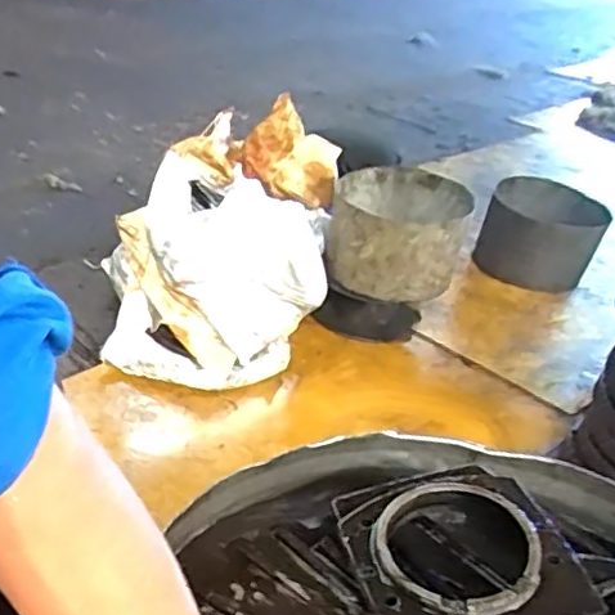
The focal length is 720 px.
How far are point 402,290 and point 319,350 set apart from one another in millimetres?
219

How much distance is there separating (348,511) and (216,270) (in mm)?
907

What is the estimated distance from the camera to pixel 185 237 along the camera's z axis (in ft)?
4.945

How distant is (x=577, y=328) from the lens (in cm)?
184.1

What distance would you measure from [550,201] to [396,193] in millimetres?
499

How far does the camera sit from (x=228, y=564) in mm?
599

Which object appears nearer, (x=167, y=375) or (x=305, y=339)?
(x=167, y=375)

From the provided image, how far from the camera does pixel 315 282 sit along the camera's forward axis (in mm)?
1601

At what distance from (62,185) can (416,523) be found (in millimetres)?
1654

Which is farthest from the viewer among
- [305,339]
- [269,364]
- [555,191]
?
[555,191]

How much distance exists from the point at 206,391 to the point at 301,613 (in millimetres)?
849

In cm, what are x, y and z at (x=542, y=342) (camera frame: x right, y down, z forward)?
(50.2, 9.0, 176.7)

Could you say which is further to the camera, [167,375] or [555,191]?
[555,191]

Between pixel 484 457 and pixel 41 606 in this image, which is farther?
pixel 484 457

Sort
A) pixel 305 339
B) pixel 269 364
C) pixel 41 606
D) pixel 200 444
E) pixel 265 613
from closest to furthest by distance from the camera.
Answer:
pixel 41 606
pixel 265 613
pixel 200 444
pixel 269 364
pixel 305 339

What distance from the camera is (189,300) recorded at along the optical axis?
1474mm

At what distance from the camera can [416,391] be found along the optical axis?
61.04 inches

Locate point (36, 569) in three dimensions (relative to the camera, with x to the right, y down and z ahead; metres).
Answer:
(-0.113, 0.110, 0.280)

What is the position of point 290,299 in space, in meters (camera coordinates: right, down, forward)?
(-0.045, -0.014, 1.561)

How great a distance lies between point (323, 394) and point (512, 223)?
0.749 meters

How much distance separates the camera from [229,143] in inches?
69.91

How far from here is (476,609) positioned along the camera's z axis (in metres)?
0.549

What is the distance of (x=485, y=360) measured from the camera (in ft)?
5.508
